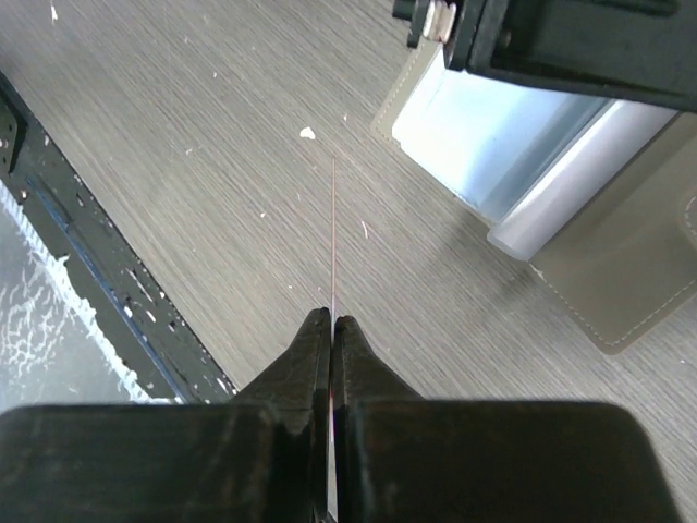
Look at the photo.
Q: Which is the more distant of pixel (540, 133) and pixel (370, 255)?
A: Pixel (370, 255)
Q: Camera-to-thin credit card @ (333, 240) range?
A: ~10.9 inches
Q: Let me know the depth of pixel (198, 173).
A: ~12.9 inches
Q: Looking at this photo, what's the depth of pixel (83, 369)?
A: ~19.0 inches
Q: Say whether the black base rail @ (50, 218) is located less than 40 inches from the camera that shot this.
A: Yep
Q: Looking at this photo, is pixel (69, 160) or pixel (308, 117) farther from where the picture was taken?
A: Pixel (69, 160)
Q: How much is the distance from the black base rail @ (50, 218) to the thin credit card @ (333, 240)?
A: ~13.1 inches
